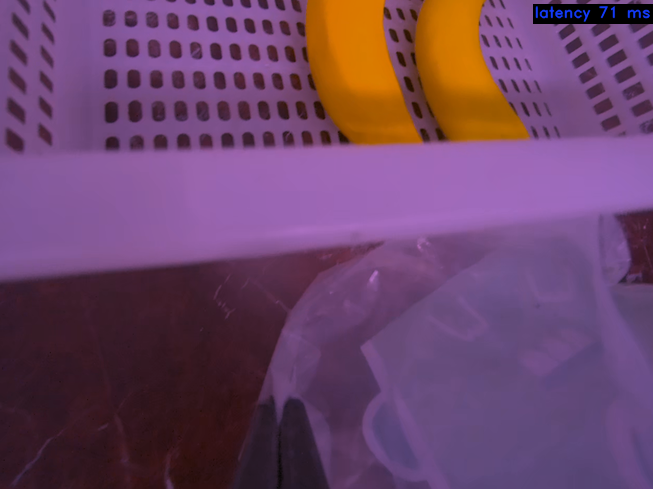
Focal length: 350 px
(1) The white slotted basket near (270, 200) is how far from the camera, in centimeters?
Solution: 4 cm
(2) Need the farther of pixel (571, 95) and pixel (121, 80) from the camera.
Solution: pixel (571, 95)
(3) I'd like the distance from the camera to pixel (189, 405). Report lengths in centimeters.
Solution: 13 cm
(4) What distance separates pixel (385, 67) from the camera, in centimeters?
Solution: 16 cm
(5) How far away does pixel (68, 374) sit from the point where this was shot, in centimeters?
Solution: 11 cm
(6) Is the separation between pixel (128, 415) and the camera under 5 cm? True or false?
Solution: false
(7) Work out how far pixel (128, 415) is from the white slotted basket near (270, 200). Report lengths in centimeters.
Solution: 11 cm
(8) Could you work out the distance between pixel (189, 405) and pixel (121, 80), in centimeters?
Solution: 13 cm
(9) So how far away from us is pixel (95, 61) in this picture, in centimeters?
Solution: 14 cm
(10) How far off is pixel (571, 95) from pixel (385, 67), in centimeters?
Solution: 15 cm
